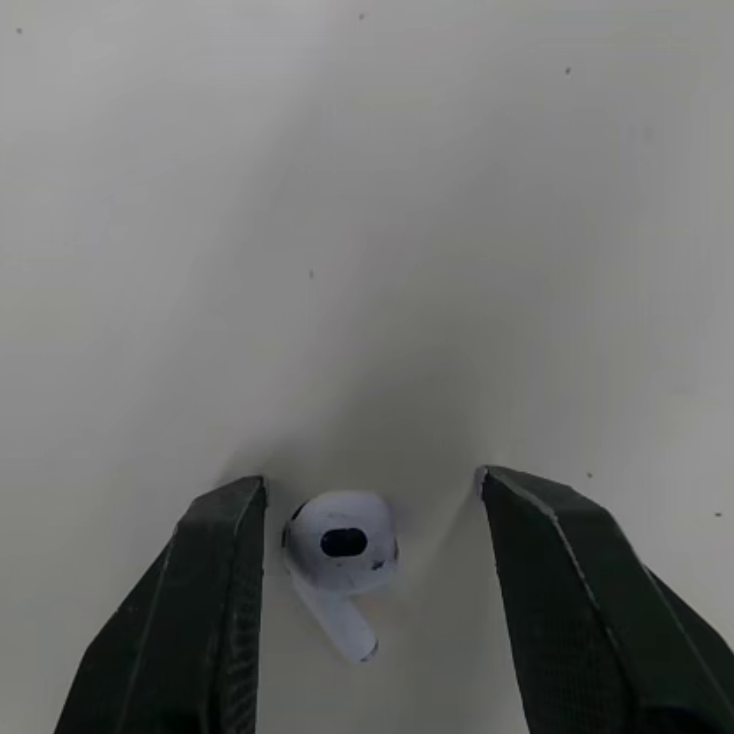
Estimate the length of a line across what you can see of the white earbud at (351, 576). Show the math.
Actual size: about 1.5 cm
Edges: (293, 576), (389, 576)
Apparent size = 389 - 293 = 96 px
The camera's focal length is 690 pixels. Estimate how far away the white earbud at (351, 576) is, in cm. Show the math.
Distance = focal length * actual size / apparent size = 690 * 1.5 / 96 = 10.8 cm
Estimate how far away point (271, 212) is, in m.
0.09
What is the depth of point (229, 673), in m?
0.07
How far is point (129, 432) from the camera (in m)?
0.10
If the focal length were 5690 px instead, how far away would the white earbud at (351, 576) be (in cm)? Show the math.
Distance = focal length * actual size / apparent size = 5690 * 1.5 / 96 = 88.9 cm
